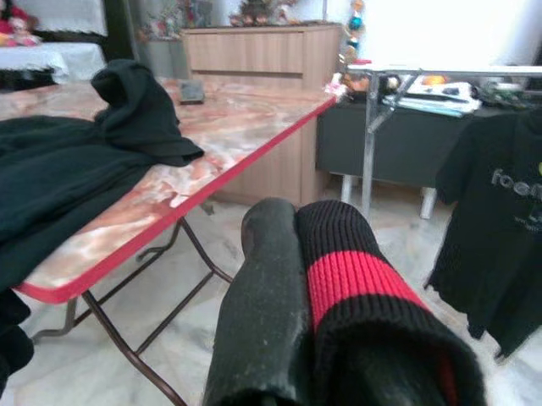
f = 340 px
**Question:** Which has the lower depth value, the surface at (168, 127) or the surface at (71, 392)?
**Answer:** surface at (168, 127)

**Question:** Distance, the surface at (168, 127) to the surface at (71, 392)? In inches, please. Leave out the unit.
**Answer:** 34.9

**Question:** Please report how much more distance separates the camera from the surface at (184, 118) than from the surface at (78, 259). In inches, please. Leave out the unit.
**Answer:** 14.5

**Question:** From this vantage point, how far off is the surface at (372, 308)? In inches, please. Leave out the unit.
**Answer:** 3.1

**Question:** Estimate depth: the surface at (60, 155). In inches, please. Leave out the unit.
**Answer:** 15.6

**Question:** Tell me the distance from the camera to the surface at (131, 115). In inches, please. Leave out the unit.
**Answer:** 17.4

